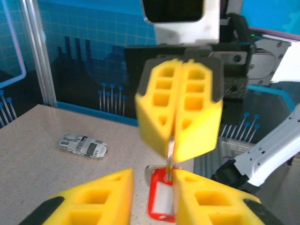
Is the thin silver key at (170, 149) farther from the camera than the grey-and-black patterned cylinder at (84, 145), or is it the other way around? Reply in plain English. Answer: The grey-and-black patterned cylinder is the more distant one.
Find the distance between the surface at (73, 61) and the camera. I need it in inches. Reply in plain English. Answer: Estimated at 29.1 inches.
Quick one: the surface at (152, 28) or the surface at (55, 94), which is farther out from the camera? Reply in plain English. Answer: The surface at (55, 94) lies farther out.
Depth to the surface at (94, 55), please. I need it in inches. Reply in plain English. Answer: 27.7 inches, roughly.
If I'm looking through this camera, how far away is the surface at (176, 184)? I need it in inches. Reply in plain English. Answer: Maybe 3.3 inches.
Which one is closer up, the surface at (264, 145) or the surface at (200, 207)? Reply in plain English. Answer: Looks like the surface at (200, 207).
